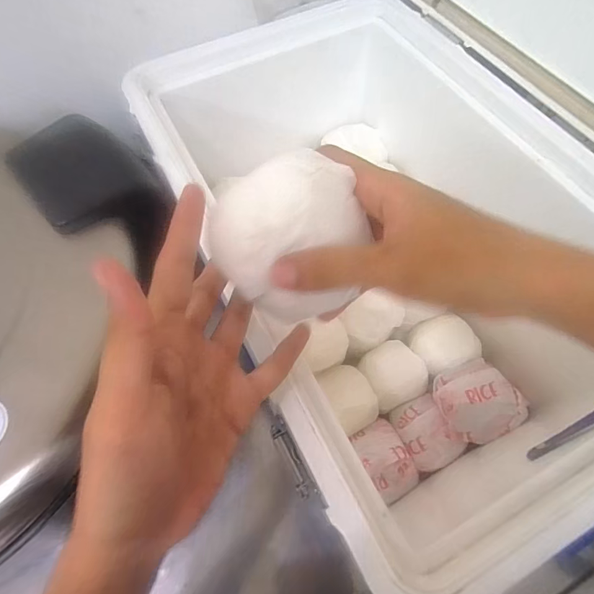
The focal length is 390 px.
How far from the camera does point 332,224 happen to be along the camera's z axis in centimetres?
18.3

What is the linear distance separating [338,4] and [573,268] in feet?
1.417

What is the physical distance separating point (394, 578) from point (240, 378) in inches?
4.88

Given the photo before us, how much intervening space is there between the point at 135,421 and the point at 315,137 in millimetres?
482

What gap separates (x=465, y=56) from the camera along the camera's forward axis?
1.260 feet

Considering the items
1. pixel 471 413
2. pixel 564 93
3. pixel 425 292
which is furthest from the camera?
pixel 471 413

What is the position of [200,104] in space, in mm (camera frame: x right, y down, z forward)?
(-106, -212, 432)

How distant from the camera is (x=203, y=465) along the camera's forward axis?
0.180 meters

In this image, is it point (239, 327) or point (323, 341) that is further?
point (323, 341)

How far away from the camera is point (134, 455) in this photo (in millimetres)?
134

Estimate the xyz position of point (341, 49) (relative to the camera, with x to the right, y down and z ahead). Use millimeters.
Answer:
(53, -291, 462)

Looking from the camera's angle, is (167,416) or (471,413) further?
(471,413)

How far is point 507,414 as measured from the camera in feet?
1.370

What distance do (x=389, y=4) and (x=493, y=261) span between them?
407 mm

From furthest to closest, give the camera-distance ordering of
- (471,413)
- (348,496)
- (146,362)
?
(471,413) → (348,496) → (146,362)

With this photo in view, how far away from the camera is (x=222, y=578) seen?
19.38 inches

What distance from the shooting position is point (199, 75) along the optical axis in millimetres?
414

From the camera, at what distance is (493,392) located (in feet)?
1.410

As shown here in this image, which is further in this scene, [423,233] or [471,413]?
[471,413]

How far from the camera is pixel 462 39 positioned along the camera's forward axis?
39.1cm

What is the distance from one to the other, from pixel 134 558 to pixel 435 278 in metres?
0.170

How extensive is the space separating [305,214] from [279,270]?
1.16 inches

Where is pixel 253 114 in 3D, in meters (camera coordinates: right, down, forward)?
(-0.053, -0.223, 0.479)
